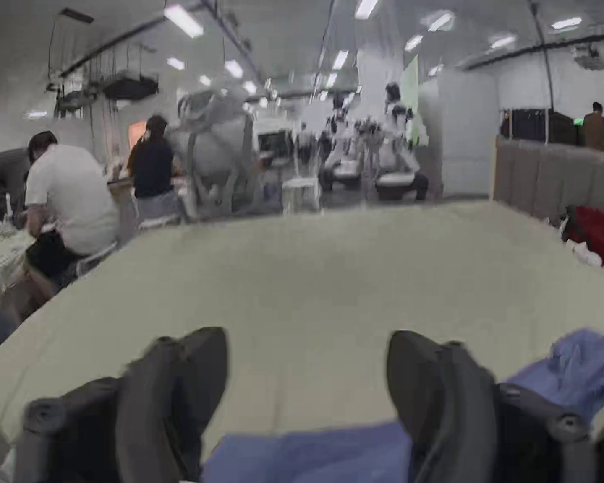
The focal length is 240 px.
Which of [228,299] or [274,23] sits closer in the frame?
[228,299]

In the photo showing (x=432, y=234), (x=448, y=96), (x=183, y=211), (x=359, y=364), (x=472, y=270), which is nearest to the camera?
(x=359, y=364)

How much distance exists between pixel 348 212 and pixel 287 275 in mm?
573

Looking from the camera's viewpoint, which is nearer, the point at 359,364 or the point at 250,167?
the point at 359,364

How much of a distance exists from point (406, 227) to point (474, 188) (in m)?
2.886

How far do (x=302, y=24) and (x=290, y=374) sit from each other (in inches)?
322.18

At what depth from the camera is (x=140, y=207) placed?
1.408 metres

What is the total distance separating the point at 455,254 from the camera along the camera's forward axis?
619 mm

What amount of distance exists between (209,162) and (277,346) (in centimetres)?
108.3

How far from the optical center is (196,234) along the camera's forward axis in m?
1.004

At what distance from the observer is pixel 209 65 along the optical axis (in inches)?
222.40

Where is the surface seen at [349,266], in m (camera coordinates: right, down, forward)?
(0.128, 0.068, 0.638)

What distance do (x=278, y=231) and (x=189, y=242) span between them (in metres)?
0.372

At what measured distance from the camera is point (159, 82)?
18.033ft

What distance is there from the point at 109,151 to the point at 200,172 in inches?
271.56

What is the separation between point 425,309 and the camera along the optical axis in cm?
43.7

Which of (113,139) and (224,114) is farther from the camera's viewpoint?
(113,139)

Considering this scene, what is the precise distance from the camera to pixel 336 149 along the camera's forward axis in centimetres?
362.5

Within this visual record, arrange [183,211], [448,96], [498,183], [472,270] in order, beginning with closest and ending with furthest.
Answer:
[472,270] → [498,183] → [183,211] → [448,96]

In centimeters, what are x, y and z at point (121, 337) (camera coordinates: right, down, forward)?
(-40.2, 22.0, 40.9)

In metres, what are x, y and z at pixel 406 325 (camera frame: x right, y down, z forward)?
(0.195, 0.161, 0.407)

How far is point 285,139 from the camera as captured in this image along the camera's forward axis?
22.447ft

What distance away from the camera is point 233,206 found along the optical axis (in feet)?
4.257
